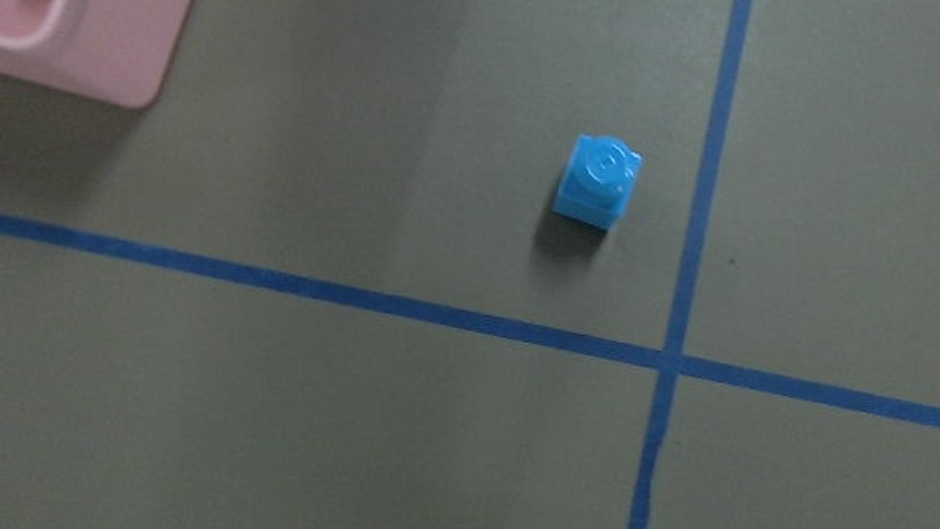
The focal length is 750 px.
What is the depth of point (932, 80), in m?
0.396
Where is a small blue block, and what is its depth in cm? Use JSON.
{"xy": [601, 176], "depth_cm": 32.7}
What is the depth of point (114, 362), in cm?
36.7
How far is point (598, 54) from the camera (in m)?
0.393
